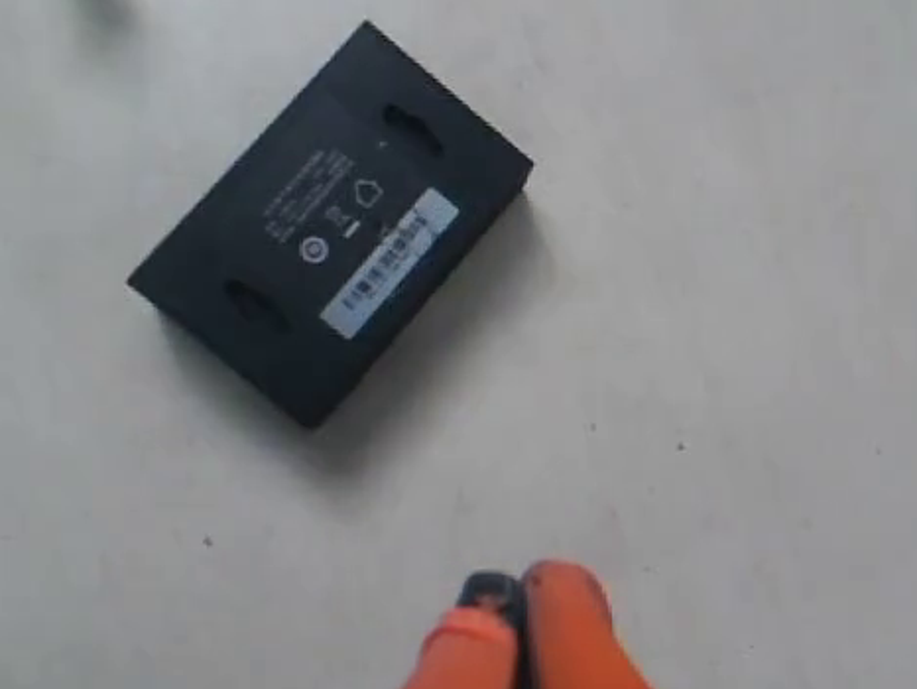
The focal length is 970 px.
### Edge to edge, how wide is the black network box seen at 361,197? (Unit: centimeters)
5.1 cm

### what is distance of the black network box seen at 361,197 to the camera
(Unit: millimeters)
219 mm

